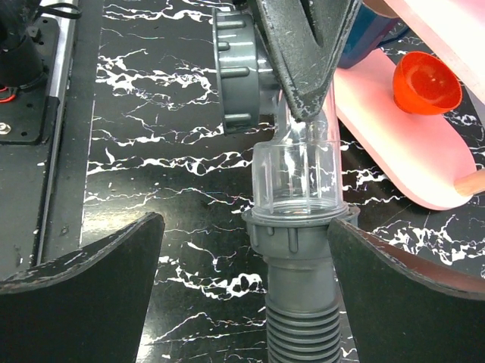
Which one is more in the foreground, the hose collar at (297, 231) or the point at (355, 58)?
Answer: The hose collar at (297, 231)
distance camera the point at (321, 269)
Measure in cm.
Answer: 15.9 centimetres
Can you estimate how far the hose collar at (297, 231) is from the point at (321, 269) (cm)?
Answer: 2.7 centimetres
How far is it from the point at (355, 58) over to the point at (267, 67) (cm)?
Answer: 38.8 centimetres
